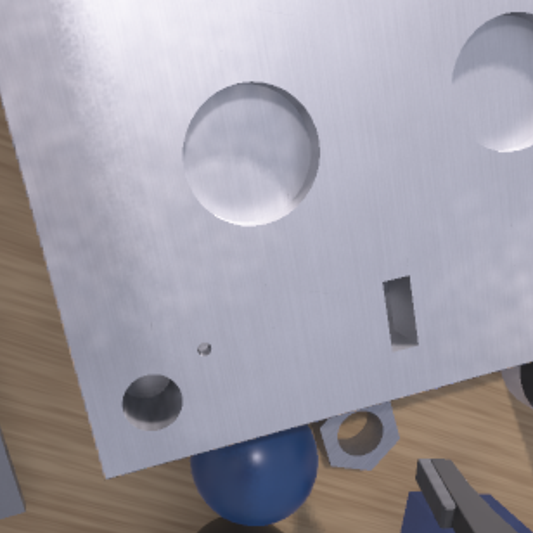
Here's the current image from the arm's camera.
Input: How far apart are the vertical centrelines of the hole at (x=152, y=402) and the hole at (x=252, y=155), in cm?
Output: 8
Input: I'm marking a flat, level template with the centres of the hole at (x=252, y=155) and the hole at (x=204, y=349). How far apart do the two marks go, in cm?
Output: 6
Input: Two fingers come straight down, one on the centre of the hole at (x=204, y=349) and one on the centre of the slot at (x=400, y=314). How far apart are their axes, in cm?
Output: 6
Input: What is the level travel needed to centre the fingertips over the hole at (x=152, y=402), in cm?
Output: 2
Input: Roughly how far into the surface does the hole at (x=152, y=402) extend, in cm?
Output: 3
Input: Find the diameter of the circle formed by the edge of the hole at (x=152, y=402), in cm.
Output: 2
